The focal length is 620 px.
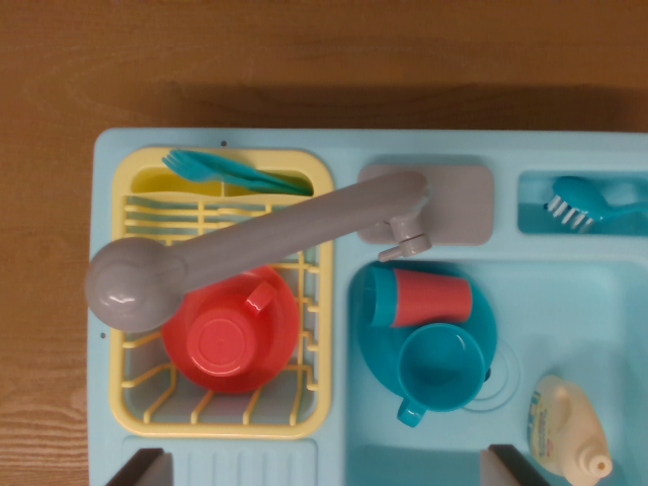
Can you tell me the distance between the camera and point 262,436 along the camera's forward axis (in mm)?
386

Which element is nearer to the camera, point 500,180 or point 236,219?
point 500,180

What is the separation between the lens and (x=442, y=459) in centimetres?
45.4

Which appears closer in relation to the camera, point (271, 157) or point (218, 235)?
point (218, 235)

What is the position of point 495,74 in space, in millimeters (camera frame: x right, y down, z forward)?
(132, -138, 491)

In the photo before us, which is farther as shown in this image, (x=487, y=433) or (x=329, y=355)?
(x=487, y=433)

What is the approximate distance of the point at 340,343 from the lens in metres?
0.393

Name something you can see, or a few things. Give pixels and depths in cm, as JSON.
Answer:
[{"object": "yellow rack", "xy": [132, 192], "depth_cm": 39.8}, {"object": "detergent", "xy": [567, 430], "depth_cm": 37.9}, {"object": "red cup", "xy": [430, 298], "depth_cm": 41.2}, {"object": "teal cup", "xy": [437, 366], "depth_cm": 44.9}, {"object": "grey faucet", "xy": [253, 248], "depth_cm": 21.8}, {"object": "sink", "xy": [567, 304], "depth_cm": 45.0}]

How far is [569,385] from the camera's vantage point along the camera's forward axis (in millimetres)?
411

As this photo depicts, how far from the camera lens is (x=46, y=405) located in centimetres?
50.2

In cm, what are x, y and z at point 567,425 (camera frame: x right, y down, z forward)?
(14.6, 10.8, 38.1)

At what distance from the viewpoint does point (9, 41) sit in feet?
1.666

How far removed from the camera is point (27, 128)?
50.7cm

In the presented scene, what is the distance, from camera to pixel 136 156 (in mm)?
398

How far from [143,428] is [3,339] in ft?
0.643

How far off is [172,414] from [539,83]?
0.366m

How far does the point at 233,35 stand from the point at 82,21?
124mm

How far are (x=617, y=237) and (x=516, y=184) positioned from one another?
0.070 meters
